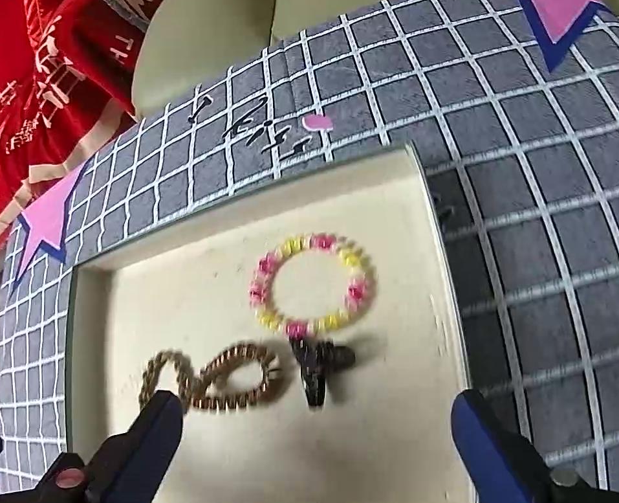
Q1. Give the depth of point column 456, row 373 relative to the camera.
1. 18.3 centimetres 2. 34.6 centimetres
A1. 1

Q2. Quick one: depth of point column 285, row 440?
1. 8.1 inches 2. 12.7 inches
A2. 1

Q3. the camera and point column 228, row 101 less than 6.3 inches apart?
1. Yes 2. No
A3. 2

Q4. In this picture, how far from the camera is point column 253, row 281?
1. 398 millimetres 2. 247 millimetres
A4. 2

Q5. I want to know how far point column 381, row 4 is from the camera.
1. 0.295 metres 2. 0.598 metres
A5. 1

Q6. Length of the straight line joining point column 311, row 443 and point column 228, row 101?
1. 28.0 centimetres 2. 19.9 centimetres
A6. 1

